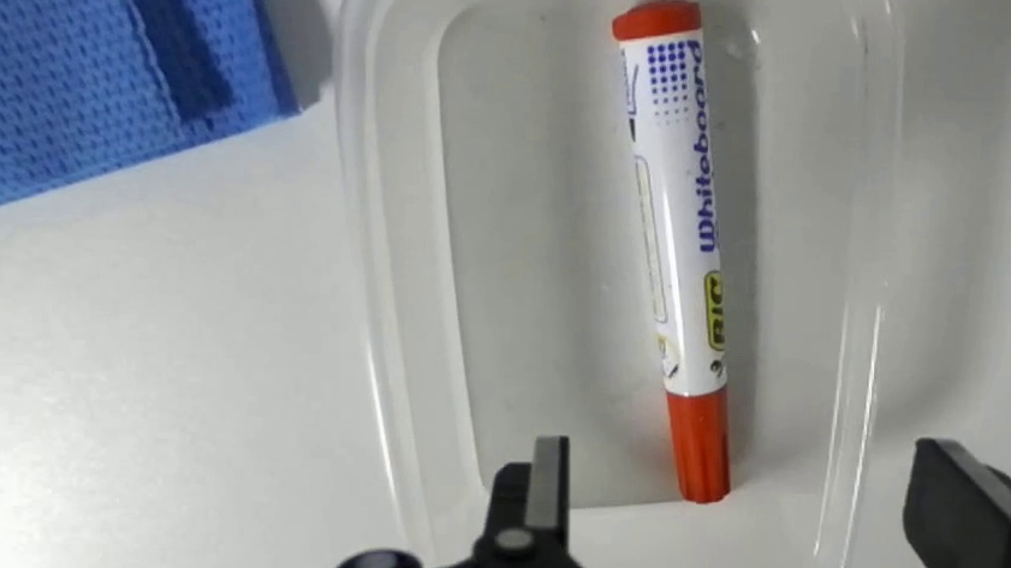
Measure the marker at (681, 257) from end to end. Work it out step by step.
Actual size ≈ 13.5 cm
Edges: (655, 3), (706, 502)
Apparent size = sqrt((706 - 655)^2 + (502 - 3)^2) = 502 px
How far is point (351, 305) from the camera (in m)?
0.24
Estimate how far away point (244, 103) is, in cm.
21.4
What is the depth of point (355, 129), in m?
0.22
